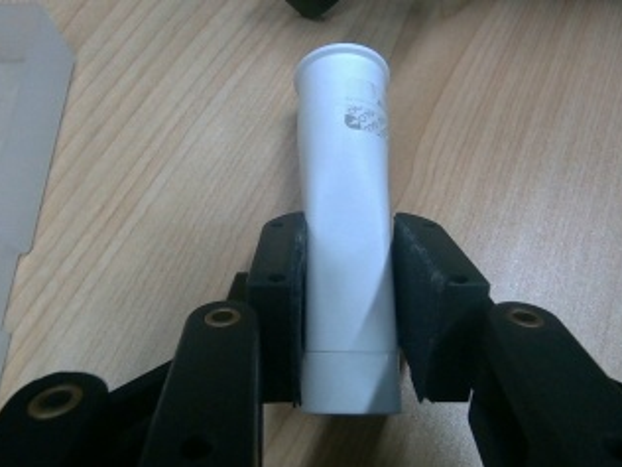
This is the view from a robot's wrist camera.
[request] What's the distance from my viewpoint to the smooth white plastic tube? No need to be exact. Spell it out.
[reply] three inches
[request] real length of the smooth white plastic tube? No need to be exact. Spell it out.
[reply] three inches
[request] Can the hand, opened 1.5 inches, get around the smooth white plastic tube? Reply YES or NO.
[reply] YES
